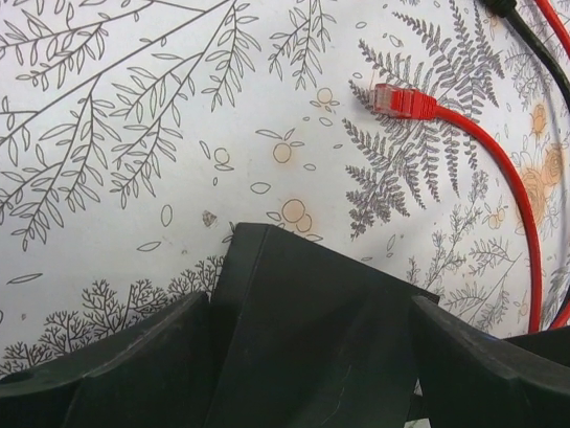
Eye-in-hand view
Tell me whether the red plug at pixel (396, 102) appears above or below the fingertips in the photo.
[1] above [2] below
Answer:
1
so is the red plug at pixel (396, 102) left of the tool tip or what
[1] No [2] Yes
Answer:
1
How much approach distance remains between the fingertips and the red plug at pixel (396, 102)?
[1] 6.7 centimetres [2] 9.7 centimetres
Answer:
2
